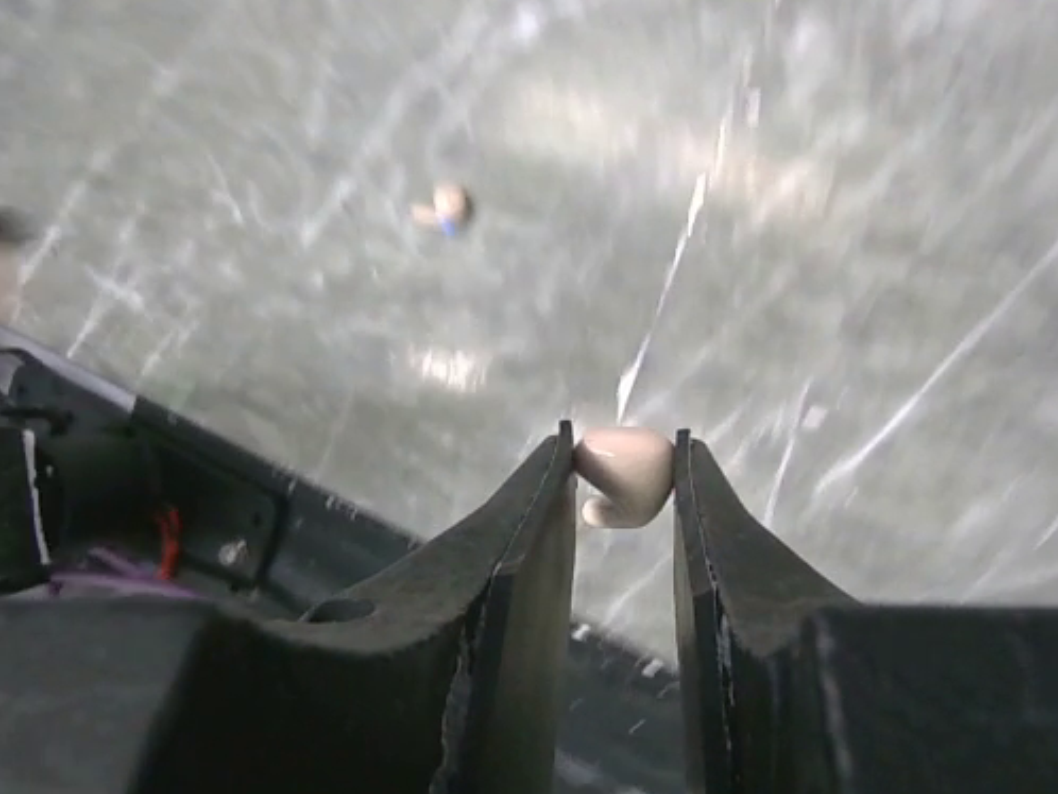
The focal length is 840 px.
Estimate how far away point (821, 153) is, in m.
0.370
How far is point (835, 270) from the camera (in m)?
0.369
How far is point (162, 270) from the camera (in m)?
0.471
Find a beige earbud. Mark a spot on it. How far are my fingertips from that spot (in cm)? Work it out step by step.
Where the fingertips would meet: pixel (622, 457), depth ≈ 14.9 cm
Beige earbud: pixel (625, 463), depth ≈ 13.8 cm
Forward = object depth - fingertip depth = 13.8 - 14.9 = -1.1 cm
Right of the fingertips ≈ 0.1 cm
Down from the fingertips ≈ 0.0 cm
Total distance = sqrt(forward^2 + right^2 + down^2) = sqrt((-1.1)^2 + 0.1^2 + 0.0^2) = 1.1 cm
